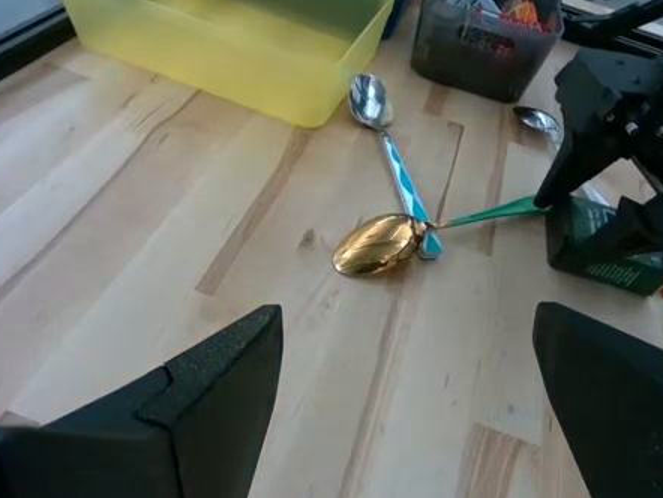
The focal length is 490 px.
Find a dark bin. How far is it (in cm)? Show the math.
Pixel: (480, 54)
Endpoints: (420, 16), (554, 43)
Size in the image = sqrt((554 - 420)**2 + (43 - 16)**2) = 137 px
Actual size ~ 13.0 cm
Distance from the camera = focal length * actual size / size in the image = 490 * 13.0 / 137 = 46.5 cm
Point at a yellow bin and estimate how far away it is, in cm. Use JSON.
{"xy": [188, 21], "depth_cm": 37.1}
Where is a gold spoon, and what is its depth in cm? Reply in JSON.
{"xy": [384, 240], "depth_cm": 32.3}
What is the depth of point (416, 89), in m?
0.489
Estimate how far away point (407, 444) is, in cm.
25.5
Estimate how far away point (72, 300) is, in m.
0.271
